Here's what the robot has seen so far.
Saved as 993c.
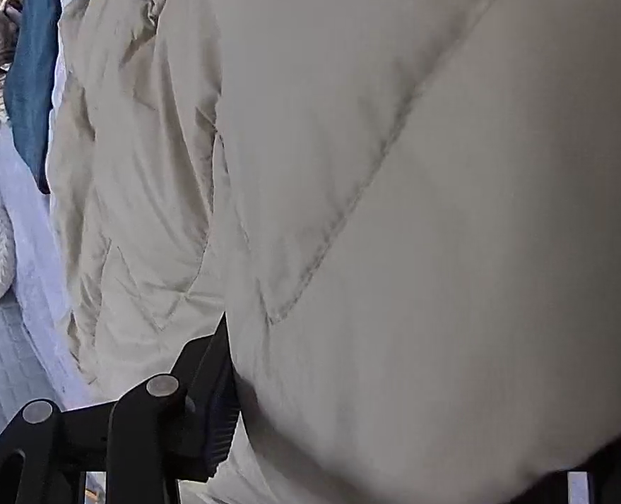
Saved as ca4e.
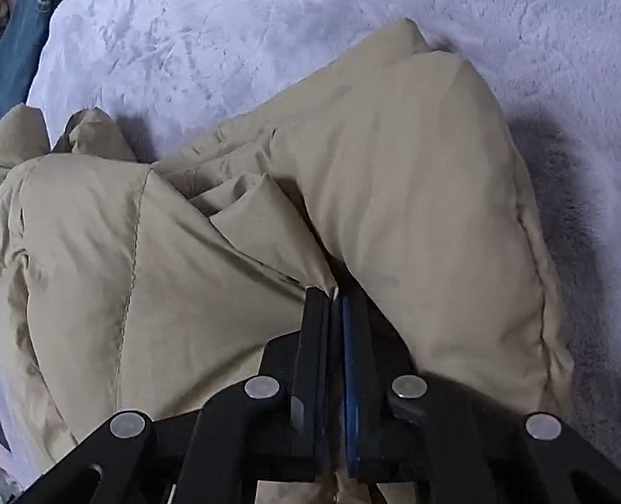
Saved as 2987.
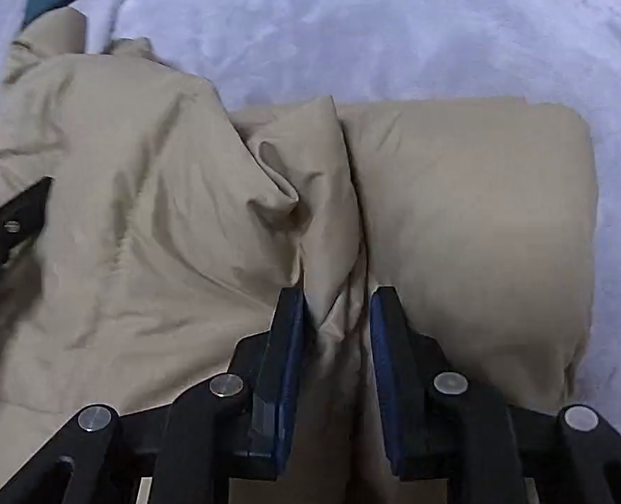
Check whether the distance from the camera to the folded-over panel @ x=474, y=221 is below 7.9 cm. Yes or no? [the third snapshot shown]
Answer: no
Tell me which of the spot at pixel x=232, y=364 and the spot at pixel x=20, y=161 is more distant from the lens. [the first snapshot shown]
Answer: the spot at pixel x=20, y=161
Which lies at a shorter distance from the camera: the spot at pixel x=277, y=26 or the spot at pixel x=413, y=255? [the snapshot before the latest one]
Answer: the spot at pixel x=413, y=255
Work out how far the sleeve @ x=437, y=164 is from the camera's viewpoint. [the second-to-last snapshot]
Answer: 9.4 cm
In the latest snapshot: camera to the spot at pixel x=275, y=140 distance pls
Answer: 11.6 cm
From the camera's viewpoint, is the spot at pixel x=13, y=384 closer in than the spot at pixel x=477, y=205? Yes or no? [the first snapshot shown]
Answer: no
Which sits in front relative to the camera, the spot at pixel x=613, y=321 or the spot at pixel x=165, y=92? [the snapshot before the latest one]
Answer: the spot at pixel x=613, y=321
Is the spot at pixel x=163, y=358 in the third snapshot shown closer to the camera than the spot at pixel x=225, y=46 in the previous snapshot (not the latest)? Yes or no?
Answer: yes
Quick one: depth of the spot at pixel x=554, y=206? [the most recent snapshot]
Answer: 10.2 cm
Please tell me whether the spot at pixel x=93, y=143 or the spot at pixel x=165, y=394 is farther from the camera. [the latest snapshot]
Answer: the spot at pixel x=93, y=143
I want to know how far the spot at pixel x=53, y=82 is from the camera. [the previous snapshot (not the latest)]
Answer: 46.2 cm
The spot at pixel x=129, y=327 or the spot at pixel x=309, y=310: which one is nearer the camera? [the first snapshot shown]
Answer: the spot at pixel x=309, y=310
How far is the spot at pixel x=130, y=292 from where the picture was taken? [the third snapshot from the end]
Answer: 19.1 cm
